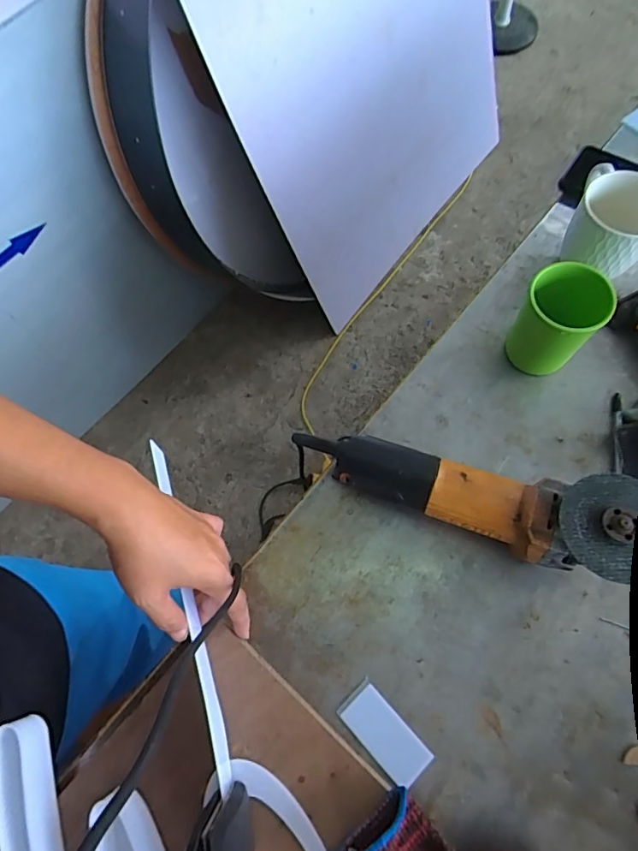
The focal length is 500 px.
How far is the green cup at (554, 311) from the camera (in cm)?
51.1
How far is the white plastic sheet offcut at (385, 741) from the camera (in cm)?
43.5
